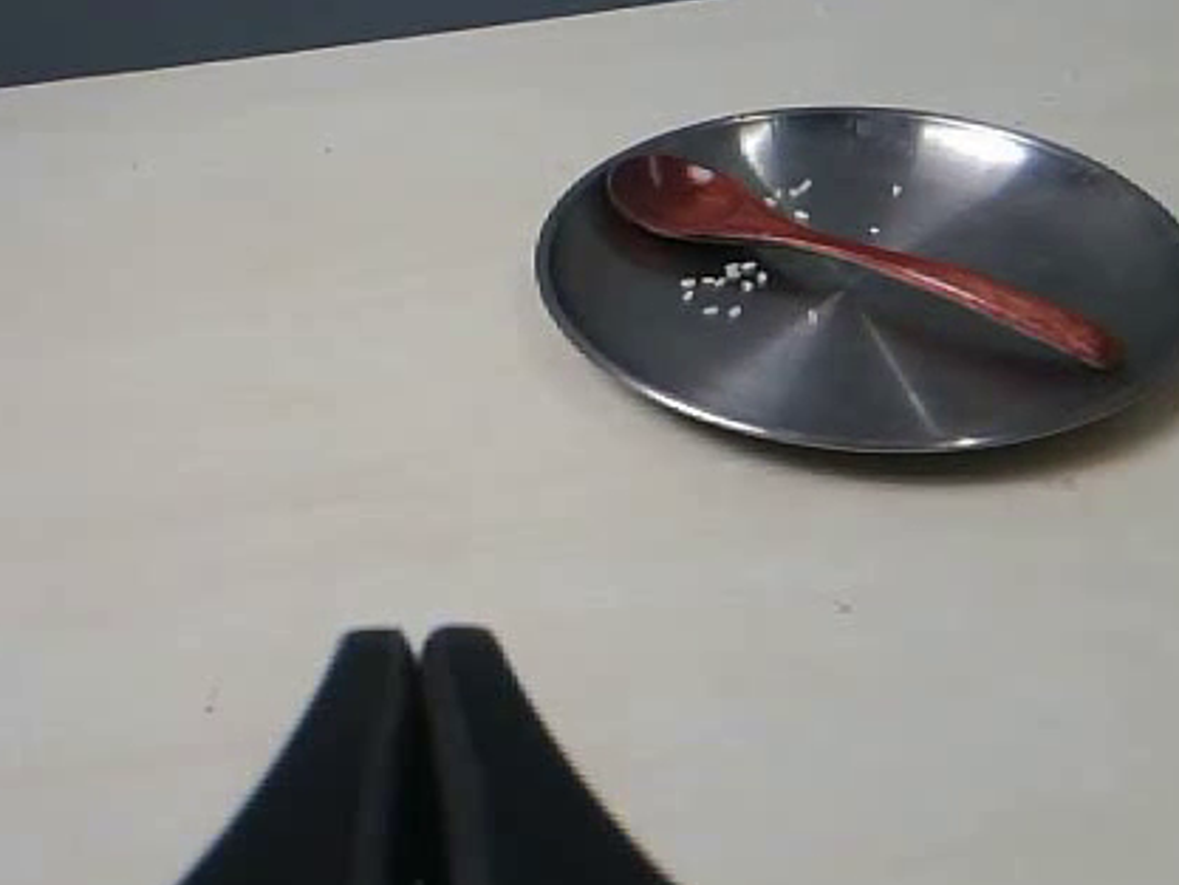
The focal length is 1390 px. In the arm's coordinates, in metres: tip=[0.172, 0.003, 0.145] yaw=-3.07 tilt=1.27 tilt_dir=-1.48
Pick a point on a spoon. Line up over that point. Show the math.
Spoon: pixel (665, 193)
Where the gripper would land: below the picture
Error right in the picture: about 0.084 m
Error up in the picture: about 0.358 m
Picture right, in the arm's axes = (cos(yaw), sin(yaw)) = (cos(-3.07), sin(-3.07)) = (-0.997, -0.072)
Picture up, in the arm's axes = (-sin(yaw), cos(yaw)) = (0.072, -0.997)
Move = error right * picture right + error up * picture up = 0.084 * (-0.997, -0.072) + 0.358 * (0.072, -0.997) = (-0.058, -0.363) m
Target = tip + move = (0.172, 0.003) + (-0.058, -0.363) = (0.114, -0.360) m
Length of the move = sqrt((-0.058)^2 + (-0.363)^2) = 0.368 m
Lined up before moving (within 0.02 m)? 0.368 >= 0.02, so no
